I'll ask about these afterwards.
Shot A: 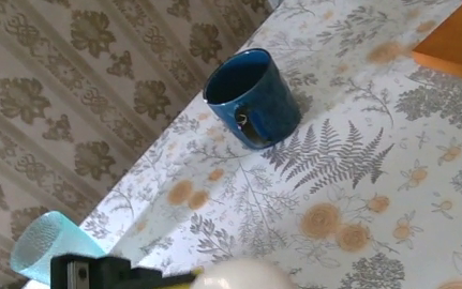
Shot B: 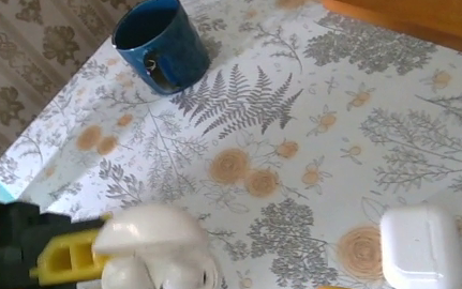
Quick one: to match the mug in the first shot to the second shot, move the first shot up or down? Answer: up
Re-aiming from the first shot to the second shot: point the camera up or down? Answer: down
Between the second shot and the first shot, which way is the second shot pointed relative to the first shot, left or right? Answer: right
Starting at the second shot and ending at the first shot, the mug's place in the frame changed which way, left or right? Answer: right
